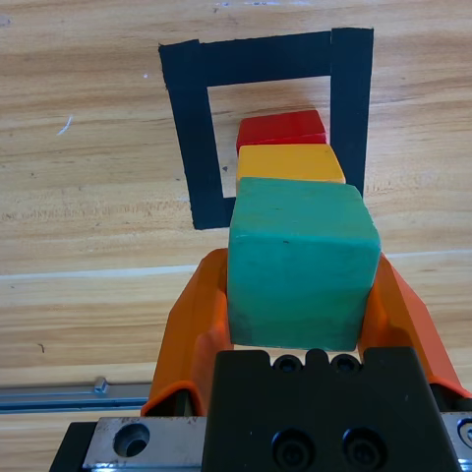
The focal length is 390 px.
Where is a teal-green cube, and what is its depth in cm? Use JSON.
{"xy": [305, 245], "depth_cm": 10.1}
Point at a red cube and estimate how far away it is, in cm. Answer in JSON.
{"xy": [299, 127], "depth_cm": 17.8}
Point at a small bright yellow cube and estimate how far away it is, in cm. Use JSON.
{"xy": [268, 161], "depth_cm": 14.9}
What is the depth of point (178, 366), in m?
0.087
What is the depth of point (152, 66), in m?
0.189
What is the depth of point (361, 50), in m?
0.185
